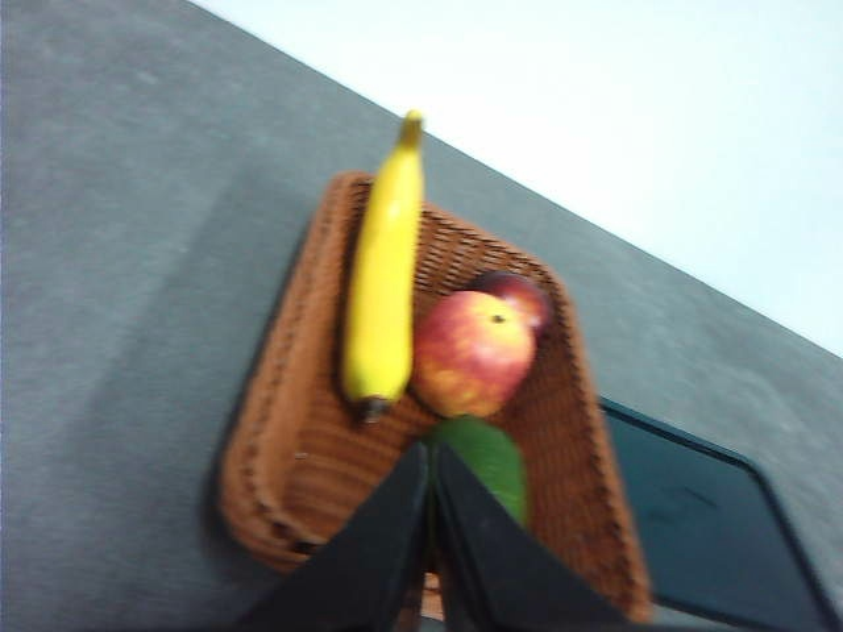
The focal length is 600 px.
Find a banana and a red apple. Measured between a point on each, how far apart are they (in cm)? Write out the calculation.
Banana: at (378, 310), depth ~ 33.4 cm
Red apple: at (472, 342), depth ~ 32.5 cm
Difference in the image plane ~ 5.5 cm
Depth difference = 33.4 - 32.5 = 0.9 cm
Distance = sqrt(difference in the image plane**2 + depth difference**2) = sqrt(5.5**2 + 0.9**2) = 5.6 cm
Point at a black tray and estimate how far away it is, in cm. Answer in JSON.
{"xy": [727, 560], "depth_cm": 42.4}
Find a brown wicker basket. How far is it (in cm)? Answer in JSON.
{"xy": [303, 464], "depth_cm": 29.0}
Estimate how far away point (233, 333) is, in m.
0.336
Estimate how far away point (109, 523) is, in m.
0.235
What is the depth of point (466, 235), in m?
0.439
